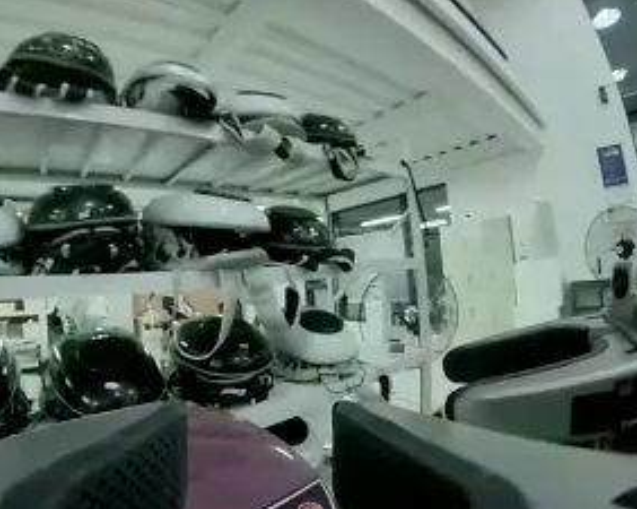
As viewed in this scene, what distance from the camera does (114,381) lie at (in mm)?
748

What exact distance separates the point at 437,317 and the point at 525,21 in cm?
409.8

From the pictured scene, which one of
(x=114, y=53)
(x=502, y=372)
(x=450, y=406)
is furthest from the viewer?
(x=114, y=53)

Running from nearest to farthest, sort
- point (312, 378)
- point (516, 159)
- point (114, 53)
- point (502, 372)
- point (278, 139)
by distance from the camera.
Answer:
point (502, 372) → point (278, 139) → point (312, 378) → point (114, 53) → point (516, 159)

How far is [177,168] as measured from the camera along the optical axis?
1219 millimetres

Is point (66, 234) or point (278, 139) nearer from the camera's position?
point (66, 234)

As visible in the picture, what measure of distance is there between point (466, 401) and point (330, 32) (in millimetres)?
2347

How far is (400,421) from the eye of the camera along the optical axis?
10.4 cm

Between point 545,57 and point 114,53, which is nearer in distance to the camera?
point 114,53

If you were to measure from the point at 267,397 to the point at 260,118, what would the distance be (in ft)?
2.868

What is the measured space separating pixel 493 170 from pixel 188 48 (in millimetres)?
3956

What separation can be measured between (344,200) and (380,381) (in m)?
5.214

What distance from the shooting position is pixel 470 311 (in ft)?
13.688

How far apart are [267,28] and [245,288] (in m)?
1.748

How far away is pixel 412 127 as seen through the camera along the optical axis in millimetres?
3558

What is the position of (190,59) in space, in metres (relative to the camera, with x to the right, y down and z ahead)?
(-0.821, -1.315, 1.977)

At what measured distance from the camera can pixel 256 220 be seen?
0.929 meters

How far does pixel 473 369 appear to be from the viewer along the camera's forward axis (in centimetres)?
22.7

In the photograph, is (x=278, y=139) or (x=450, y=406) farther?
(x=278, y=139)

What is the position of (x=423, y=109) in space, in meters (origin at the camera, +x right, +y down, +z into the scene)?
(1.026, -1.351, 3.092)

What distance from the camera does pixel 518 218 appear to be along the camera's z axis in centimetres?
393.4

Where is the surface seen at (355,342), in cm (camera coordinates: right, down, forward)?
(14.2, 32.7, 126.8)

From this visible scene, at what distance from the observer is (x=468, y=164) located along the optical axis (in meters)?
4.505
